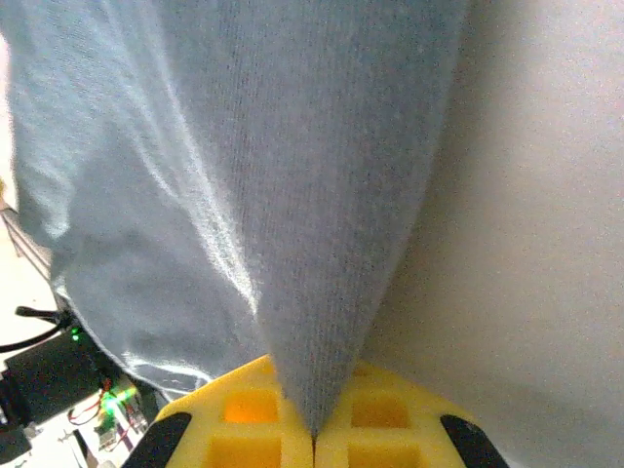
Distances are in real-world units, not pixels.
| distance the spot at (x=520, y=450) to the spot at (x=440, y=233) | 4.8 cm. |
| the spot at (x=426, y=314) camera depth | 8.1 cm. |
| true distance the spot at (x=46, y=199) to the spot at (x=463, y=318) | 20.3 cm. |
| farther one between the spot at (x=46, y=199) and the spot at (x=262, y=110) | The spot at (x=46, y=199). |
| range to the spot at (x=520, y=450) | 7.7 cm. |
